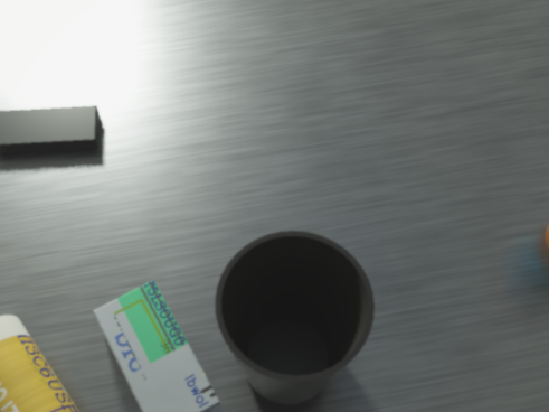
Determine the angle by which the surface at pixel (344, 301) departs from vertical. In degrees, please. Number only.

7

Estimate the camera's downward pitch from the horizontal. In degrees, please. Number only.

63

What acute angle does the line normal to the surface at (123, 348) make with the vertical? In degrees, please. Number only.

0

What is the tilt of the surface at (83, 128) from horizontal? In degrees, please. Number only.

0

